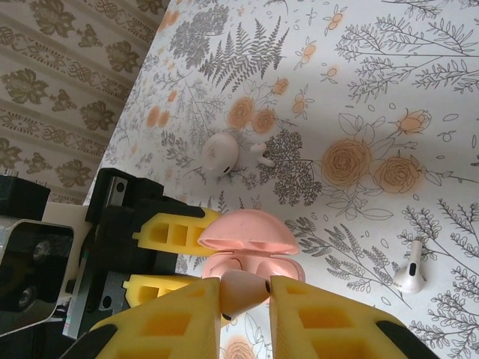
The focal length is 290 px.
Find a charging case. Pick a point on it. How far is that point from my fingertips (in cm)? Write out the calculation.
Where the fingertips would meet: at (245, 290), depth ≈ 9.3 cm
Charging case: at (250, 238), depth ≈ 12.4 cm
Ahead = object depth − fingertip depth = 12.4 − 9.3 = 3.1 cm
Right of the fingertips ≈ 0.2 cm
Down from the fingertips ≈ -1.0 cm
Total distance = √(ahead² + right² + down²) = √(3.1² + 0.2² + (-1.0)²) = 3.3 cm
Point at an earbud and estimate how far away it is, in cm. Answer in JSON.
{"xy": [408, 278], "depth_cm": 17.2}
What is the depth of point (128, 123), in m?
0.560
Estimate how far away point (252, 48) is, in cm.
35.4
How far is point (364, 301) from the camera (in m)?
0.197
